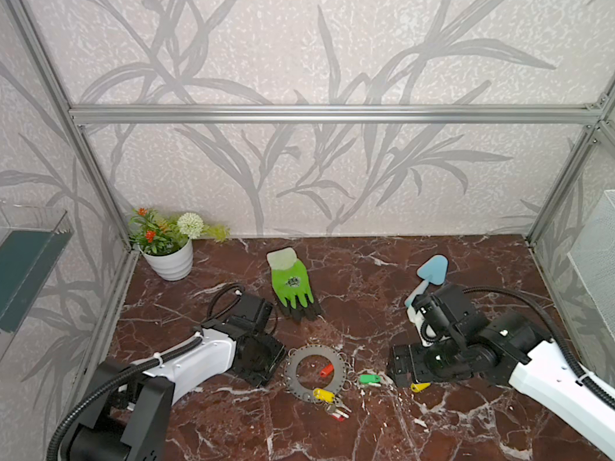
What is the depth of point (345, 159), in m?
1.08
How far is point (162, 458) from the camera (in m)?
0.51
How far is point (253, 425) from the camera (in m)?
0.89
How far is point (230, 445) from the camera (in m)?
0.86
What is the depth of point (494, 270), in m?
1.16
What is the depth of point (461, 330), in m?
0.58
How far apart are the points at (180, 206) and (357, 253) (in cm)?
50.9
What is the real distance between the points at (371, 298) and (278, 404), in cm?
36.1
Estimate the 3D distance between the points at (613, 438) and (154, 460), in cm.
49.8
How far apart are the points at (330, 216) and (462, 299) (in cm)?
67.2
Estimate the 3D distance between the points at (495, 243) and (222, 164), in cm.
78.7
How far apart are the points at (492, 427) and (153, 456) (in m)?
0.69
